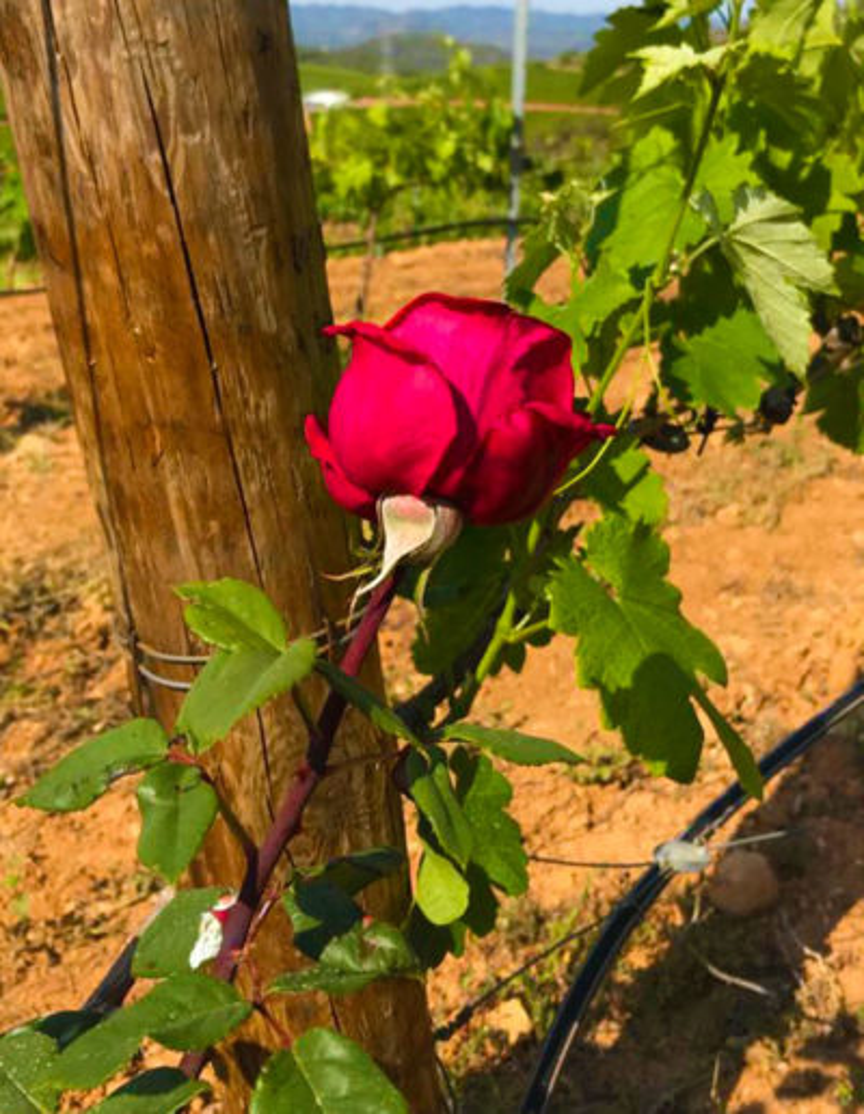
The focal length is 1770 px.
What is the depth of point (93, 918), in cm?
114.1
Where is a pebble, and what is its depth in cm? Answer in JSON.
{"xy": [744, 884], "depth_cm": 106.7}
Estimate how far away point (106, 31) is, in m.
0.540
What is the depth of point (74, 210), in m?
0.571
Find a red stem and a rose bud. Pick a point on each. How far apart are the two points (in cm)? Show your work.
Red stem: at (292, 806), depth ≈ 51.8 cm
Rose bud: at (452, 411), depth ≈ 47.3 cm
Gap in the image plane ≈ 12.1 cm
Depth gap = 51.8 - 47.3 = 4.5 cm
Straight-line distance = √(gap in the image plane² + depth gap²) = √(12.1² + 4.5²) = 12.9 cm
